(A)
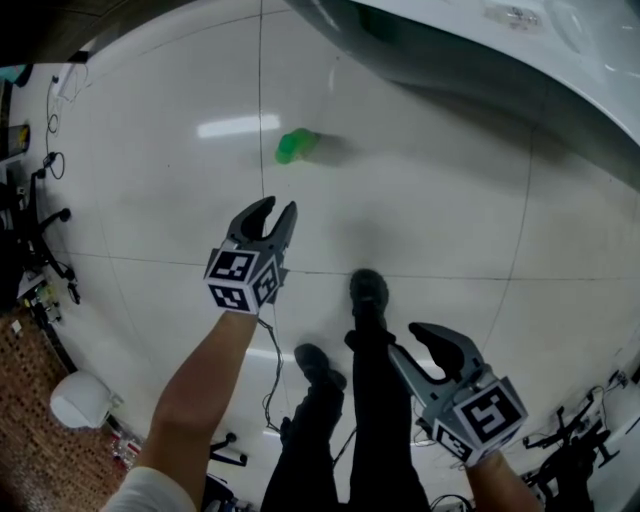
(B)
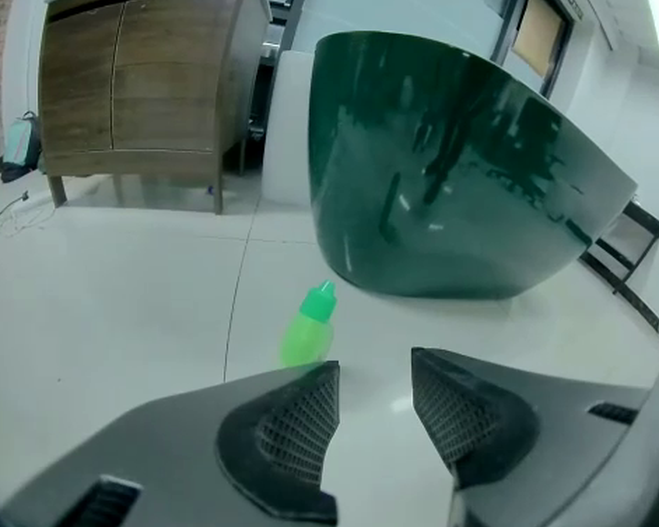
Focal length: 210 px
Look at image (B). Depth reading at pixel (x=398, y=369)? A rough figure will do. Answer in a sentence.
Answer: The image puts pixel (x=398, y=369) at a depth of 38 cm.
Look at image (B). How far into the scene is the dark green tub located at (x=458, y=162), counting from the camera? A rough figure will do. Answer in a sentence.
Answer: The dark green tub located at (x=458, y=162) is at a depth of 25 cm.
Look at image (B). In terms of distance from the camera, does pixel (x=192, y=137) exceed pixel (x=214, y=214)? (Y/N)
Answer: N
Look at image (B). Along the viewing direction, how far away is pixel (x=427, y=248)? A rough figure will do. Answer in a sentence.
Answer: Measured from the camera, pixel (x=427, y=248) is 38 cm away.
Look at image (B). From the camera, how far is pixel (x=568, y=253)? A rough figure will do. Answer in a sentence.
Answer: As far as I can tell, pixel (x=568, y=253) is 40 cm from the camera.
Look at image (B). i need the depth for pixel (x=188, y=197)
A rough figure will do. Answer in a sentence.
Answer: The camera's distance to pixel (x=188, y=197) comes out to 75 cm.
